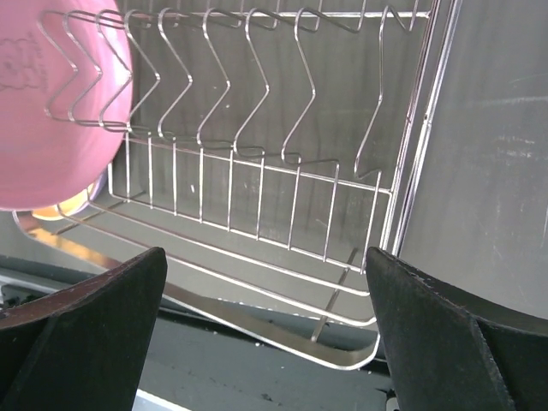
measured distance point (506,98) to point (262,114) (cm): 17.4
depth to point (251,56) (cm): 27.8
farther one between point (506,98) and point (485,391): point (506,98)
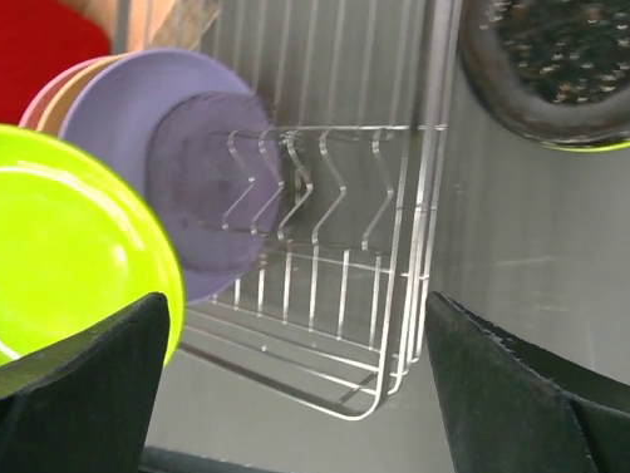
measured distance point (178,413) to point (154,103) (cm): 36.6
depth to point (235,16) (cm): 50.7
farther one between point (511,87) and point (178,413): point (178,413)
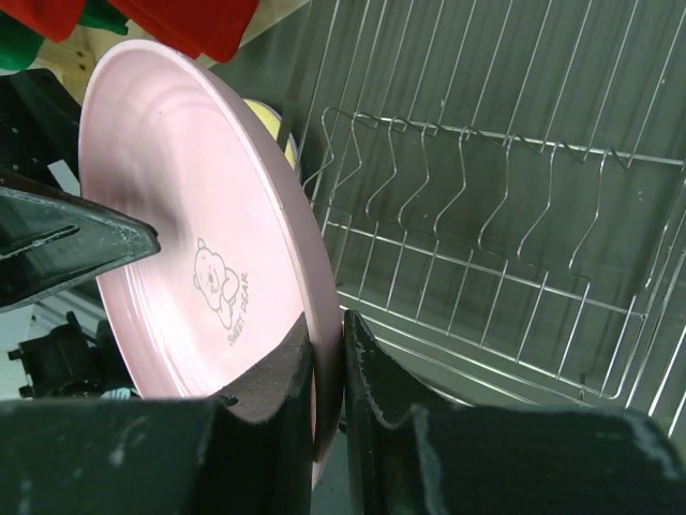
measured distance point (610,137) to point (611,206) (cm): 5.4
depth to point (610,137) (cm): 32.6
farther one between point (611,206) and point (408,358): point (408,358)
